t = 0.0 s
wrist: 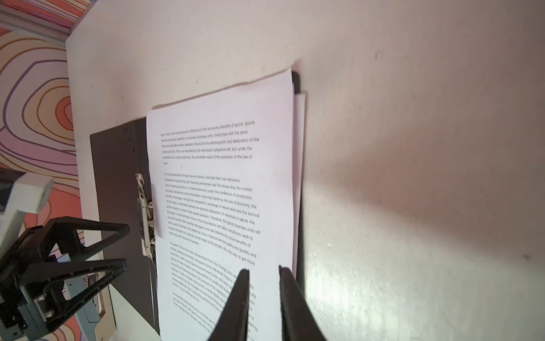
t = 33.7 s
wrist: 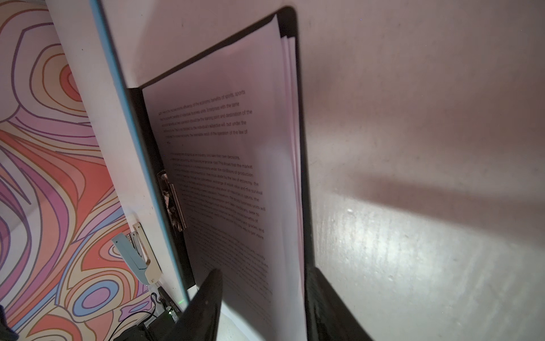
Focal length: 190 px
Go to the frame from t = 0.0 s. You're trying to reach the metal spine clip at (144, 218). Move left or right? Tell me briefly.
Looks like left.
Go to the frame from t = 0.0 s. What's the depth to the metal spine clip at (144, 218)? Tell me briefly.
Estimated at 277mm.
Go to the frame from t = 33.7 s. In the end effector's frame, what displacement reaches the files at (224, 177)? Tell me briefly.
Move the gripper 34mm left, 2mm up and 95mm forward.
